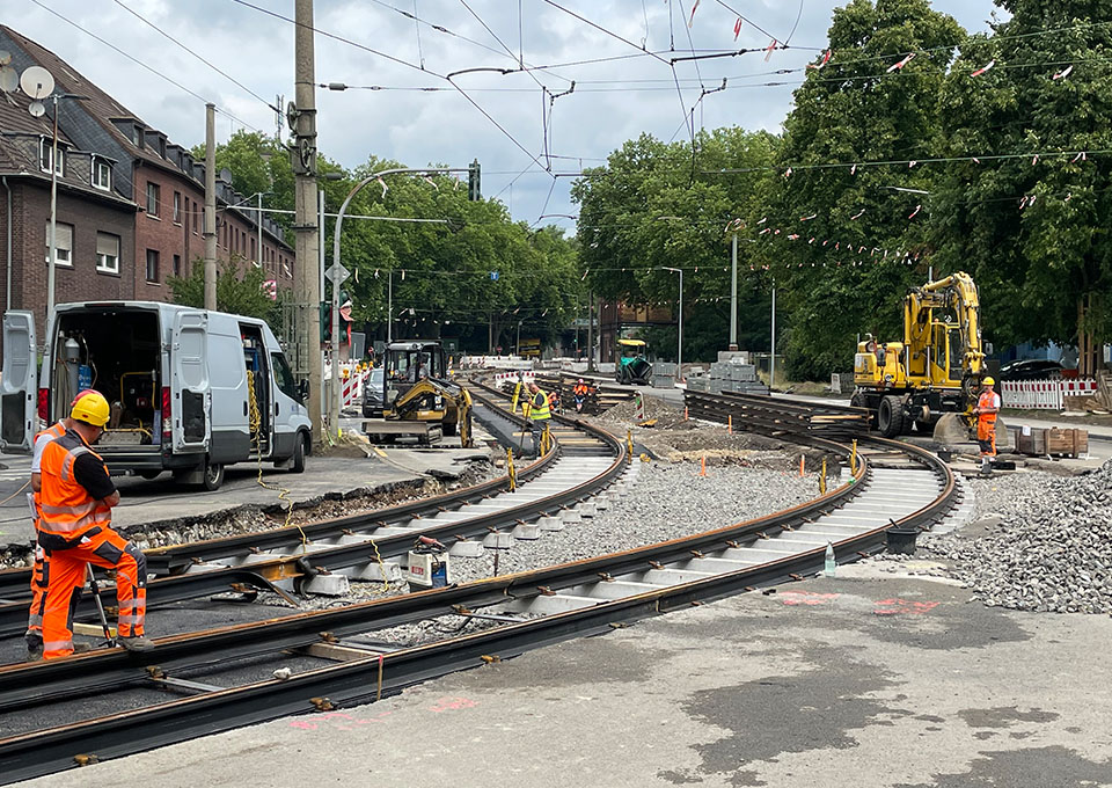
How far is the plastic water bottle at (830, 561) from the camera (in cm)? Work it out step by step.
Edges: (831, 542), (828, 576)
Actual size ≈ 31.0 cm
Size in the image = √((831 - 828)² + (576 - 542)²) = 34 px
Focal length ≈ 1240 px
Depth = focal length · actual size / size in the image = 1240 · 31.0 / 34 = 1130.6 cm
